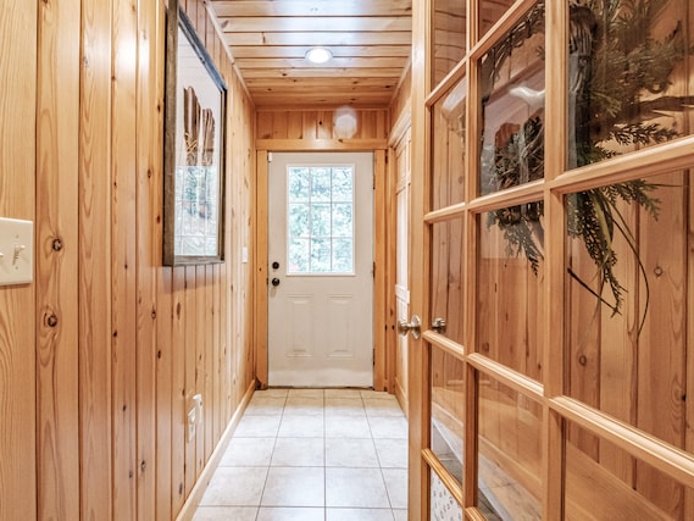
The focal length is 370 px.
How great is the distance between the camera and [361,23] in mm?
2015

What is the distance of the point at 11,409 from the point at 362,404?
2.38 metres

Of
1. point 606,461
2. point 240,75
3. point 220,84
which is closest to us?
point 606,461

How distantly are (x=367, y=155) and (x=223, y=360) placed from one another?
1.92m

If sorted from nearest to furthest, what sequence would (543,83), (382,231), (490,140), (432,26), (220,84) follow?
1. (543,83)
2. (490,140)
3. (432,26)
4. (220,84)
5. (382,231)

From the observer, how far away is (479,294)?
79 cm

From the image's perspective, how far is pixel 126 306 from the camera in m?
1.06

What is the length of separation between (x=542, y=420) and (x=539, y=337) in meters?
0.13

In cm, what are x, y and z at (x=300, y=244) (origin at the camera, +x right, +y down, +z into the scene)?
(-38, -13, 307)

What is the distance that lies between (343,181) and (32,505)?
2687 mm

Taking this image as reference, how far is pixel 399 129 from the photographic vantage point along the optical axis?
2.67m

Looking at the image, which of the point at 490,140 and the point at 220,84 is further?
the point at 220,84

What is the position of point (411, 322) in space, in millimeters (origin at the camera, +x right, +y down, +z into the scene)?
(185, 178, 1066)

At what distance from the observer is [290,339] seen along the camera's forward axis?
3075mm

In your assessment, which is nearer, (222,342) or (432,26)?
(432,26)

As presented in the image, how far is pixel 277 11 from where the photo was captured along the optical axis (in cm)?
191

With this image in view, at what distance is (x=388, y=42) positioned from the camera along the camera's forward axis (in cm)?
219

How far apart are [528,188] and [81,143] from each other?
958mm

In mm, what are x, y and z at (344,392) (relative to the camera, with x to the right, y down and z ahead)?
(-21, 1069, 3012)

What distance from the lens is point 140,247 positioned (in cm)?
115

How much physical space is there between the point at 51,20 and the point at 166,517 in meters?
1.55

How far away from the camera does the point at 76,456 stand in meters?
0.84

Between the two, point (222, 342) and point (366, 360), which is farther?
point (366, 360)
